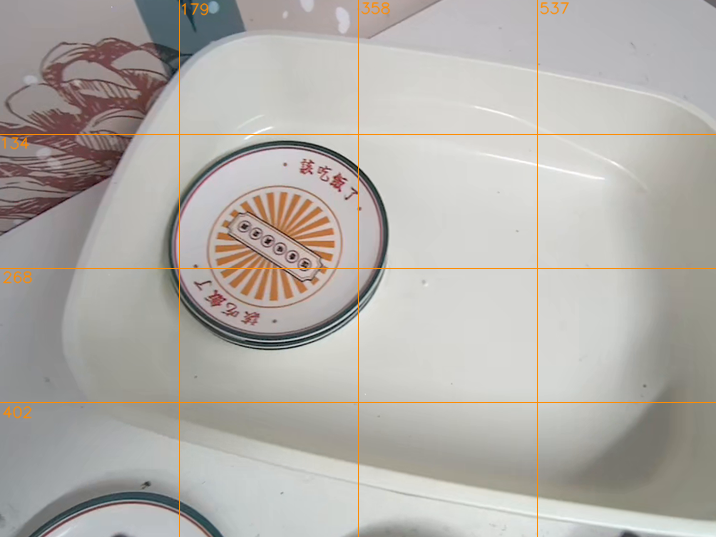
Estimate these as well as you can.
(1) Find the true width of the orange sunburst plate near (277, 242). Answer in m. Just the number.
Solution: 0.177
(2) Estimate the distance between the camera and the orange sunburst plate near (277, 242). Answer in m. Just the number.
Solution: 0.411
